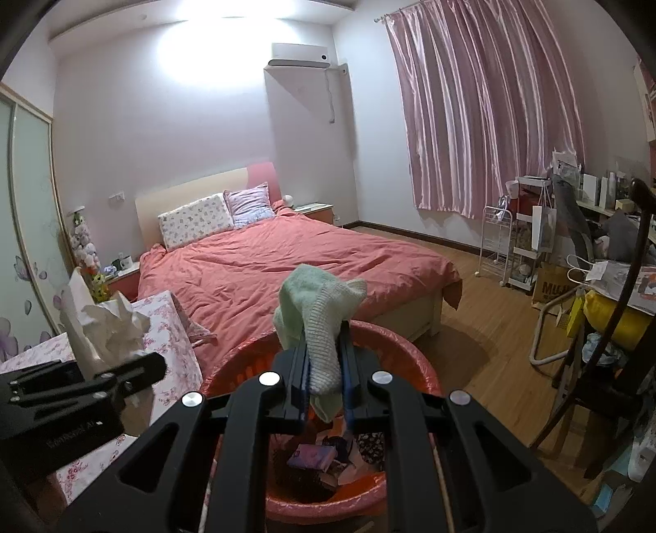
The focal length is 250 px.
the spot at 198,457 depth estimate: 4.7 centimeters
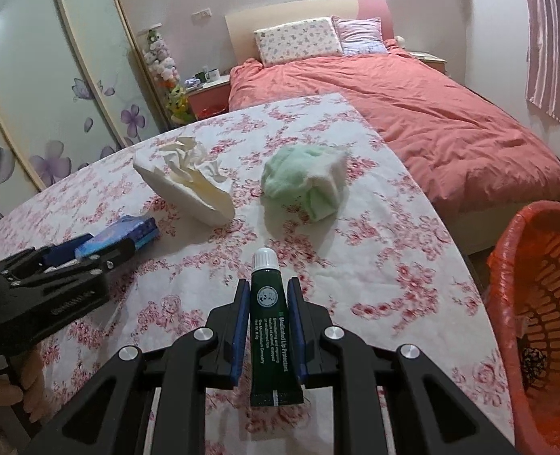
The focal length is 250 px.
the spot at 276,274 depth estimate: 11.5 centimeters
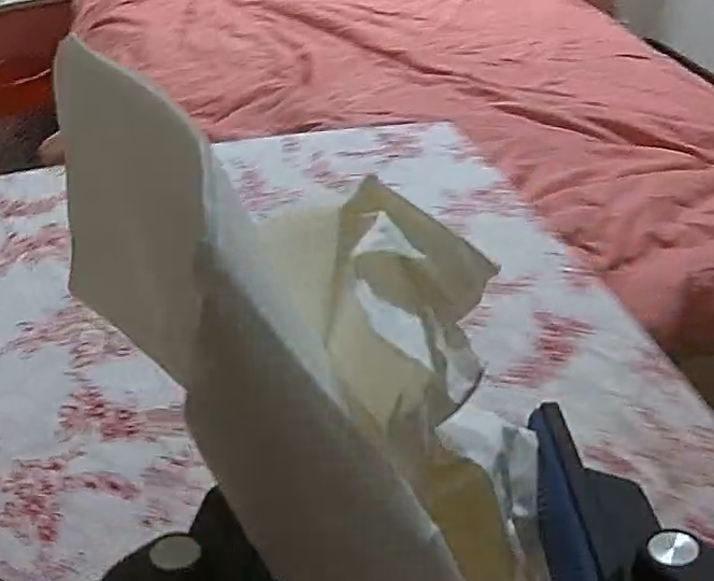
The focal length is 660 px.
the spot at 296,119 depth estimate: 98.6 centimeters
